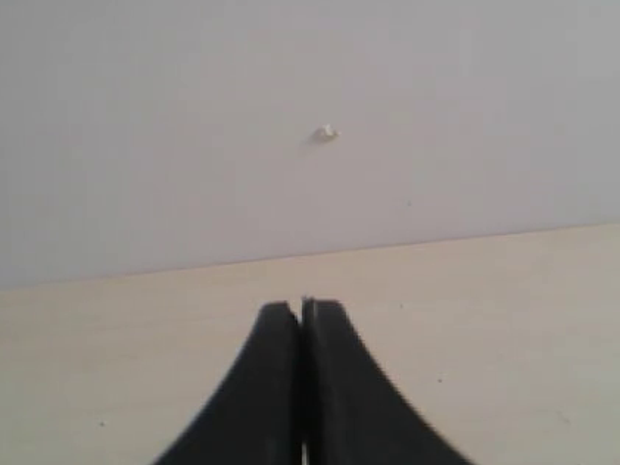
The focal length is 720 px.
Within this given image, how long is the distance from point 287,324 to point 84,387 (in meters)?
0.477

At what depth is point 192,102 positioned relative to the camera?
638 mm

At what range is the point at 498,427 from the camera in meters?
0.489

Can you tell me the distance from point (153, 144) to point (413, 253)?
0.277 m

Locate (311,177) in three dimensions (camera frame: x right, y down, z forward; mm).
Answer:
(1, -53, 693)

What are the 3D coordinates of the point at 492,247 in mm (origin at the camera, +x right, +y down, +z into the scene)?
(183, 15, 741)

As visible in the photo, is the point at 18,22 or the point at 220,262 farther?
the point at 220,262

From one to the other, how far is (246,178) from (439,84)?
202 mm

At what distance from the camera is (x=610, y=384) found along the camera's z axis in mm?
527

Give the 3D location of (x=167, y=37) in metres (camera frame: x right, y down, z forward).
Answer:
(-0.123, -0.167, 0.607)

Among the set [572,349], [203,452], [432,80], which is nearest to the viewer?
[203,452]

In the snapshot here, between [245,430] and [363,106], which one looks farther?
[363,106]

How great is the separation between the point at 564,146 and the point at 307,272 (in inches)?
11.28

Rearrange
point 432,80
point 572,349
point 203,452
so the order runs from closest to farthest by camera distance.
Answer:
point 203,452
point 572,349
point 432,80

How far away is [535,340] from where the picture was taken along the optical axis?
581 mm

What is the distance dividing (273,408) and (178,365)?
49.7 centimetres

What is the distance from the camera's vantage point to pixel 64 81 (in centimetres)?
60.9

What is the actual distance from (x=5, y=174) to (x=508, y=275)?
0.464 m

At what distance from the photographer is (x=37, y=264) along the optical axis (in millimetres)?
682

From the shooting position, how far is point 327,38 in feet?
2.078

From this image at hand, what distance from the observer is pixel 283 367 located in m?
0.095

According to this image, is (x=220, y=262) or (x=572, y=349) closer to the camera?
(x=572, y=349)

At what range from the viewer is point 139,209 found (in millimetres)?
675
